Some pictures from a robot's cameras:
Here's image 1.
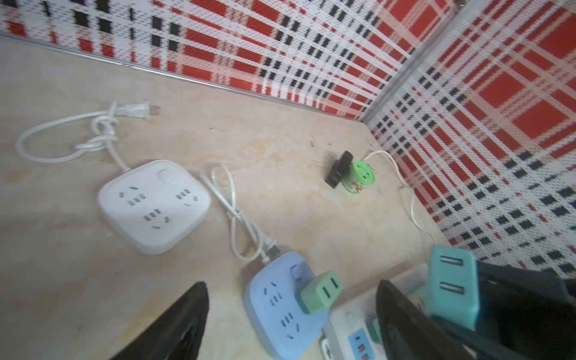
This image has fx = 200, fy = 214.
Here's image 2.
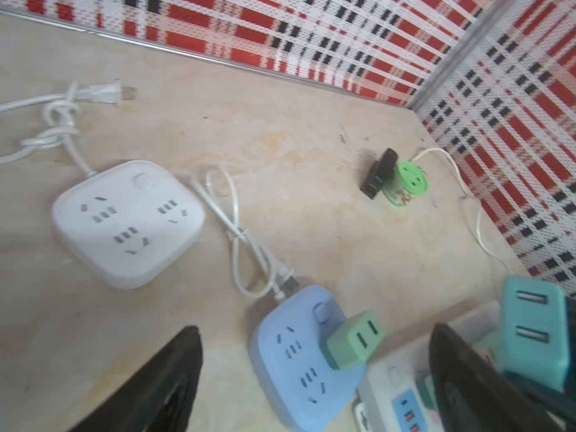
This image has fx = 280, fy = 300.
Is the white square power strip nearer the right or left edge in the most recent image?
left
